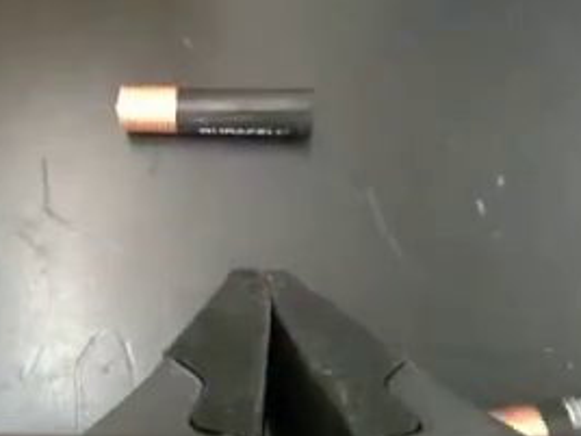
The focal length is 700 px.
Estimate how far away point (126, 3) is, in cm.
18.2
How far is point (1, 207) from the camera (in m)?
0.169
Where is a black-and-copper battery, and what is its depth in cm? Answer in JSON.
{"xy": [157, 109], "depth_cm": 16.1}
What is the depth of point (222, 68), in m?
0.174
